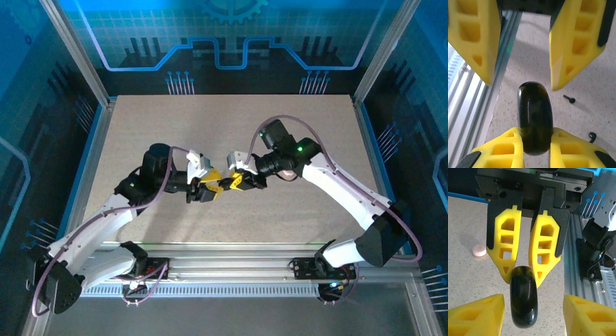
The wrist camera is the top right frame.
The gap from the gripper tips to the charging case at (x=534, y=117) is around 2 cm.
